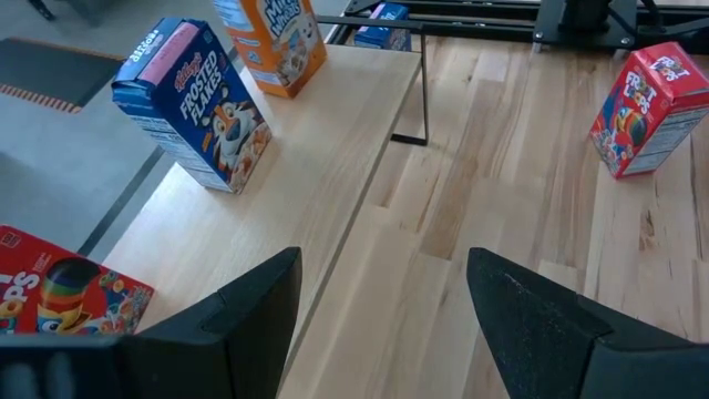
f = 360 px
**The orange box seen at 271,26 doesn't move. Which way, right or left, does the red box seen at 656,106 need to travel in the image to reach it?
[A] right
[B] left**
B

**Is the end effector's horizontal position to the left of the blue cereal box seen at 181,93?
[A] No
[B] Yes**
A

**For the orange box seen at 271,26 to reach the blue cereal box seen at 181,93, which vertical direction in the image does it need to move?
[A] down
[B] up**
A

